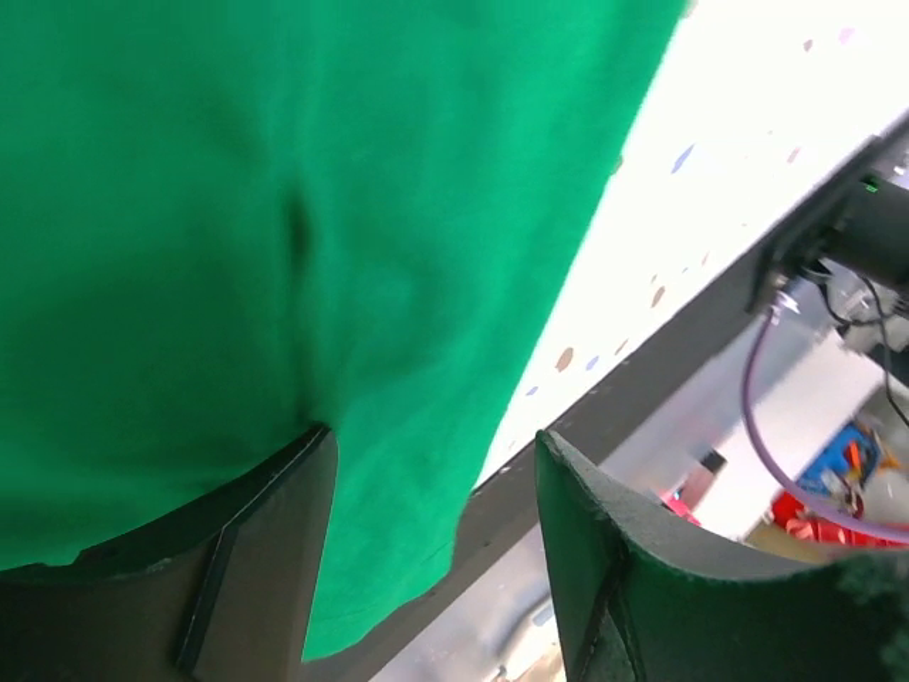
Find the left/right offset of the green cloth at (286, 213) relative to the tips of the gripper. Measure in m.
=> 0.027 m to the left
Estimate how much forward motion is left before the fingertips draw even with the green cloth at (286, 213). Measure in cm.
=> about 1.2 cm
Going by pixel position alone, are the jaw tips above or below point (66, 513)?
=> above
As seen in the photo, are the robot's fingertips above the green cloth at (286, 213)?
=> no
